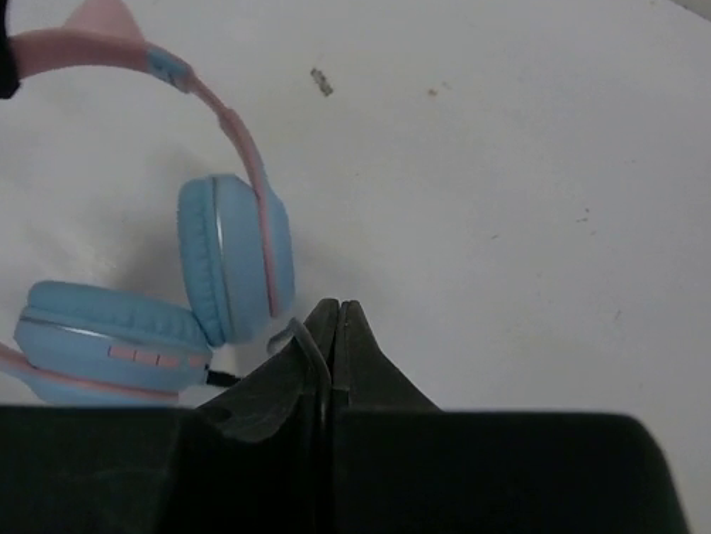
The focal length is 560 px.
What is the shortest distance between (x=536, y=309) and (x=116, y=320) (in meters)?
0.31

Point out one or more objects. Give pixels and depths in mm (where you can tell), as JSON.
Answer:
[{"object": "thin black cable", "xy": [308, 339]}, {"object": "ear cups", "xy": [224, 258], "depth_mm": 281}]

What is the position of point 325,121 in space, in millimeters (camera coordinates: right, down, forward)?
(-26, -127, 479)

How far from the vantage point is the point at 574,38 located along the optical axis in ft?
1.76

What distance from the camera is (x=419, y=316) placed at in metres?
0.43

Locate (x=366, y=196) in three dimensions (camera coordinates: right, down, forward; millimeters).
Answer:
(9, -59, 459)

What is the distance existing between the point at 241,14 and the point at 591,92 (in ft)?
1.11

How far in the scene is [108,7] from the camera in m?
0.30

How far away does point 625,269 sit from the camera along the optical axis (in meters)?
0.46

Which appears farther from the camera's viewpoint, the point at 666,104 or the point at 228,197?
the point at 666,104

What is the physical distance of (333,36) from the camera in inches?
20.05

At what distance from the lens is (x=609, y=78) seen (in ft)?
1.72

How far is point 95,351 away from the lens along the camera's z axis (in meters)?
0.26

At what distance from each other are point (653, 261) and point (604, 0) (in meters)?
0.29

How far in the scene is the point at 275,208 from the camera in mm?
313

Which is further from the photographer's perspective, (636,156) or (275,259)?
(636,156)

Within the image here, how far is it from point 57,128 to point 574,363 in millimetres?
455

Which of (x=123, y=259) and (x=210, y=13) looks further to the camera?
(x=210, y=13)
